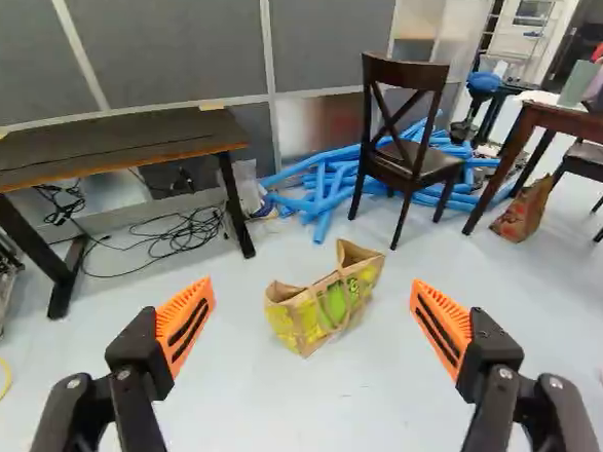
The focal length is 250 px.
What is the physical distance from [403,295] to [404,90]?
158.6cm

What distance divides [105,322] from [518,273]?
2.076 meters

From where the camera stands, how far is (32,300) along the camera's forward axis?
1.202m

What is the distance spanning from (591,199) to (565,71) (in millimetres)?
5525

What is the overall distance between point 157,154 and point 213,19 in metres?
0.836

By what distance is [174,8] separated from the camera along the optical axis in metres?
1.160

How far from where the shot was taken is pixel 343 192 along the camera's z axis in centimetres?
157.0

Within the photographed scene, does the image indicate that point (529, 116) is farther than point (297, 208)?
No

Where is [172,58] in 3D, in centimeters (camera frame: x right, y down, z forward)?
(-65.7, -85.3, 128.5)

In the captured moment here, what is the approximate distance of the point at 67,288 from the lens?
120.7 centimetres

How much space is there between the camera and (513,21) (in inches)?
217.38

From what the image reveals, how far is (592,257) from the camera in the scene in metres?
1.330

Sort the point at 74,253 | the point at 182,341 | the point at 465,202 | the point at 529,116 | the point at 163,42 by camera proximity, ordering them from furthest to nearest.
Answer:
the point at 465,202 → the point at 74,253 → the point at 163,42 → the point at 529,116 → the point at 182,341

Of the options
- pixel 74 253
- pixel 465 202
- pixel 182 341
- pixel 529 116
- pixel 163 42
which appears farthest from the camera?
pixel 465 202

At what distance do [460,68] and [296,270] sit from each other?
222.9 cm

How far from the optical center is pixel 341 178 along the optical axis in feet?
5.704

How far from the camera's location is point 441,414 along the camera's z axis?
796 mm

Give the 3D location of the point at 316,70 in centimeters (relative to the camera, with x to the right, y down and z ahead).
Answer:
(10.0, -99.0, 158.0)

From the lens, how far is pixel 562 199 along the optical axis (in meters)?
1.795

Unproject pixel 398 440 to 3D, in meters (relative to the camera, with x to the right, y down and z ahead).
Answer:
(0.313, 0.697, 0.747)

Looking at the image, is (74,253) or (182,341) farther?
(74,253)

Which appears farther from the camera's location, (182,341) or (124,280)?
(124,280)

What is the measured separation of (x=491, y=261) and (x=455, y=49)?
1724 mm
